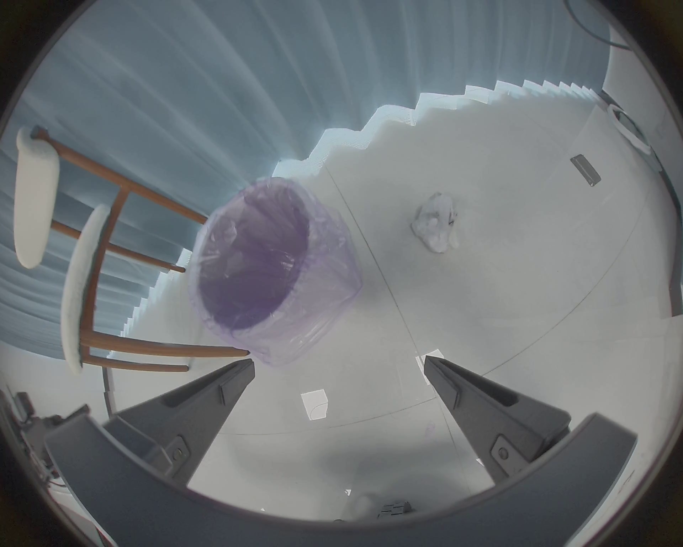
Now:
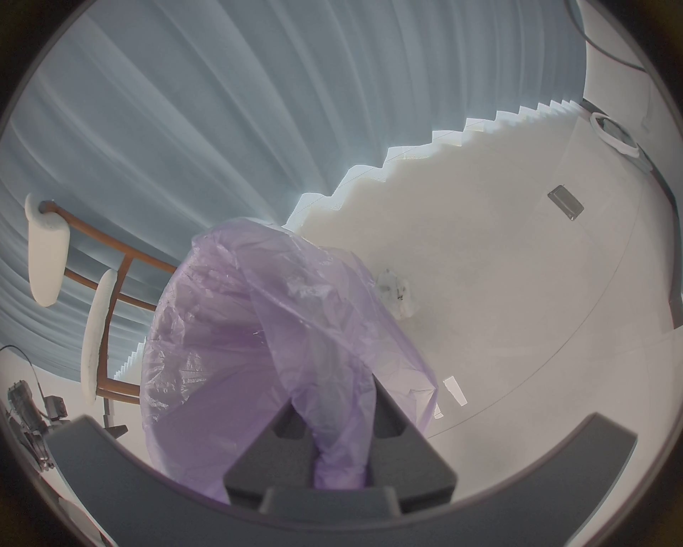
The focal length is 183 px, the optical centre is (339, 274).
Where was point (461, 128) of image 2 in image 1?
[492, 87]
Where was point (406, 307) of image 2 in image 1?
[454, 236]
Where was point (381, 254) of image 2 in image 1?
[418, 189]
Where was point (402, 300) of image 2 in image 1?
[452, 227]
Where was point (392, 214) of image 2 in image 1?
[427, 153]
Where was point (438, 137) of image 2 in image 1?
[470, 91]
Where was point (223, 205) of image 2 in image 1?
[240, 133]
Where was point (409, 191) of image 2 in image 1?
[443, 135]
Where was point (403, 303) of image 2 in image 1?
[453, 231]
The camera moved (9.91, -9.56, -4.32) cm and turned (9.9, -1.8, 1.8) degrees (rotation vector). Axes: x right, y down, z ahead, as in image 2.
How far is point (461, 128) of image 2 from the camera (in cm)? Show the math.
In image 1: (492, 87)
Lens distortion: too large to triangulate
Estimated depth ≈ 52.7 cm
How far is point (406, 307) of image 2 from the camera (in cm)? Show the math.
In image 1: (454, 236)
Lens distortion: too large to triangulate
Estimated depth ≈ 37.7 cm
